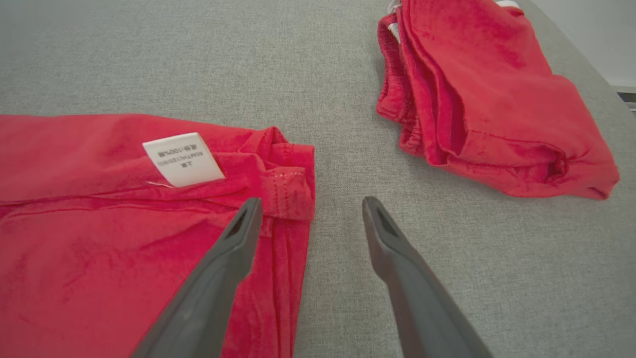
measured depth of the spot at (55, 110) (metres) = 0.180
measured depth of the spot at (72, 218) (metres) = 0.132
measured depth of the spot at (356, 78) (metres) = 0.205
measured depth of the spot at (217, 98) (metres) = 0.189
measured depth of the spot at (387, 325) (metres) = 0.134
